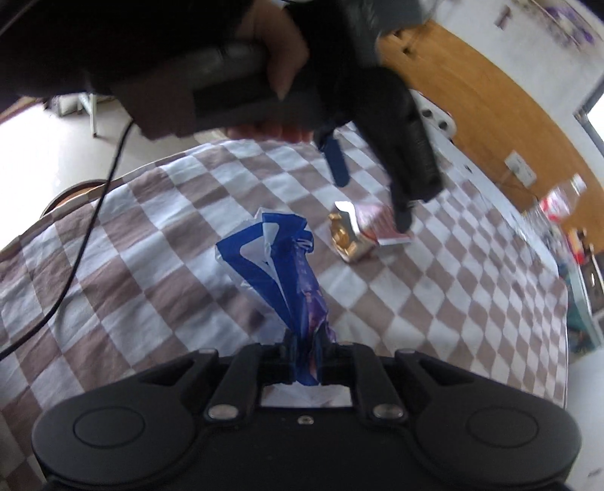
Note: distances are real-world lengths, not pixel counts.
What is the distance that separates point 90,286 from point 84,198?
0.297 feet

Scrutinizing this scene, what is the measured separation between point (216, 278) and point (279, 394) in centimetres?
9.6

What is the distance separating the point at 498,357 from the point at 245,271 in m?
0.33

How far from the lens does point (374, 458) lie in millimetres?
42

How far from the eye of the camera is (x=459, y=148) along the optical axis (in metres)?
1.12

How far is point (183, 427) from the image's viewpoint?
4.7 cm

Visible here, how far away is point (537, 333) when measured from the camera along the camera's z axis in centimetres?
35.3

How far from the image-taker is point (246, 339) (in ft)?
0.62

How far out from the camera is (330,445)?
4.6 cm

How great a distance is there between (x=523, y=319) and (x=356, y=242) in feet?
1.11

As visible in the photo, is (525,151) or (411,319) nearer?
(411,319)

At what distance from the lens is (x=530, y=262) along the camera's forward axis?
0.45m

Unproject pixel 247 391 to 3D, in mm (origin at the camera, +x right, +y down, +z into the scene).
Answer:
(-15, 32, 64)

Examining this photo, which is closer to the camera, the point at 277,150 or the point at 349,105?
the point at 349,105

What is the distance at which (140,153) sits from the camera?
45.67 inches

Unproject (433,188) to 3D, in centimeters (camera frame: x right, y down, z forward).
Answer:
(7.5, -4.4, 15.2)

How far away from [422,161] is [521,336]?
0.36 meters

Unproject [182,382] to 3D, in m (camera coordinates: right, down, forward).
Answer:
(-0.034, 0.032, 0.065)

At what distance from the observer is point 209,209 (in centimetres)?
23.4

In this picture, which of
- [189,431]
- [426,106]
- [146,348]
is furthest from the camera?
[426,106]

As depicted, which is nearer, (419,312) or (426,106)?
(419,312)

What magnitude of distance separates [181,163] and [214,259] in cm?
11.7

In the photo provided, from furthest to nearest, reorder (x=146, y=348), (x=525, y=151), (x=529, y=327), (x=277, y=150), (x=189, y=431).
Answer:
(x=525, y=151)
(x=529, y=327)
(x=277, y=150)
(x=146, y=348)
(x=189, y=431)
